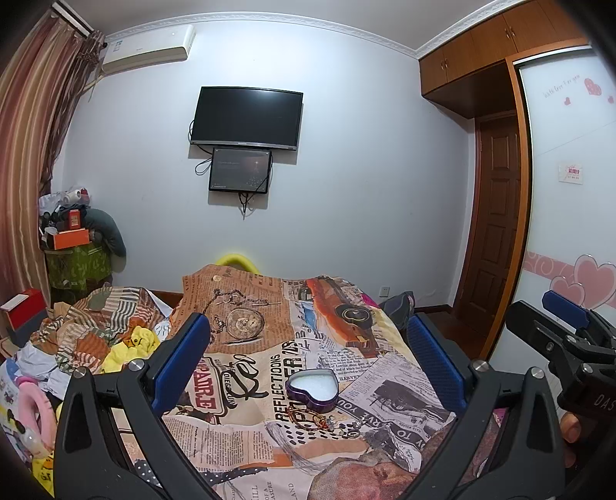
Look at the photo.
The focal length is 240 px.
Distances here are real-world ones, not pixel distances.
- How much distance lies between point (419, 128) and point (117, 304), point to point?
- about 2.44 meters
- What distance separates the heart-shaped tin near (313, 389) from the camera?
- about 0.39 meters
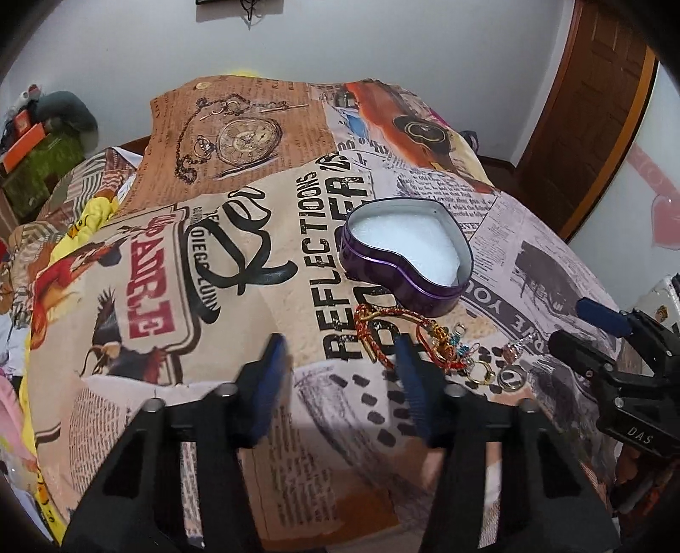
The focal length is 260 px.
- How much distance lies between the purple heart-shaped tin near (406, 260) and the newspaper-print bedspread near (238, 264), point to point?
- about 0.13 meters
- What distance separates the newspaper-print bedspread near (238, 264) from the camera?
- about 0.21 meters
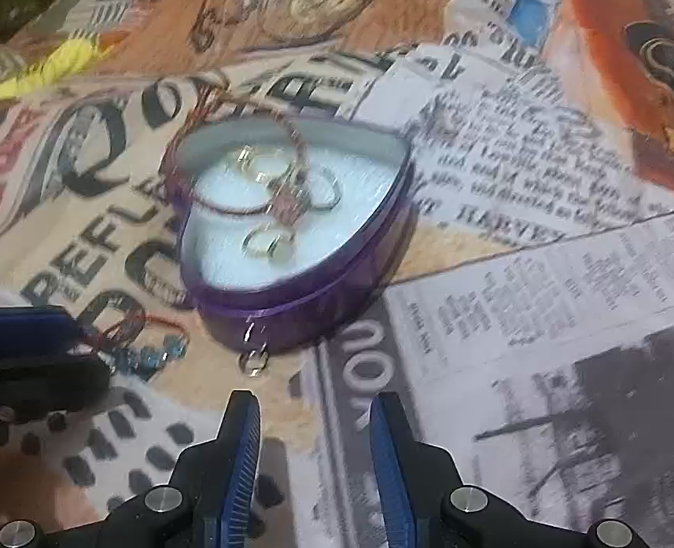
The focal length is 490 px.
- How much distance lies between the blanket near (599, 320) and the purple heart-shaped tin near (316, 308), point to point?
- about 0.10 meters
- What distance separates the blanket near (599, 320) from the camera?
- about 0.16 meters
